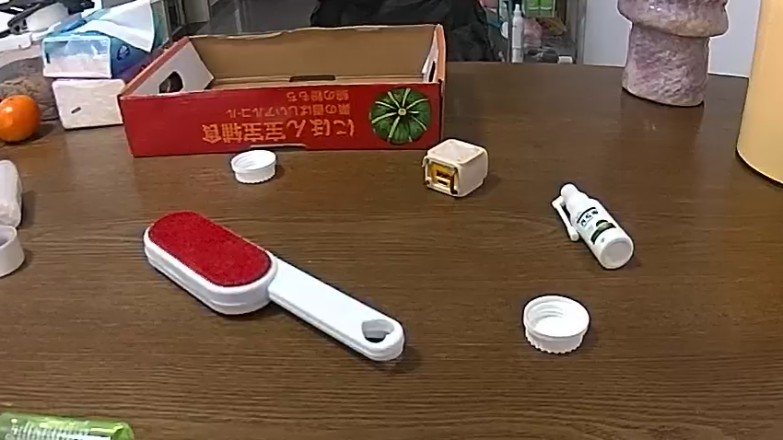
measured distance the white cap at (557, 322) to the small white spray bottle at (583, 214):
5.0in
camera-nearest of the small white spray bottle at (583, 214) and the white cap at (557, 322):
the white cap
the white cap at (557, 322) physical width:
1.6in
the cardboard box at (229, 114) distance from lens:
25.7in
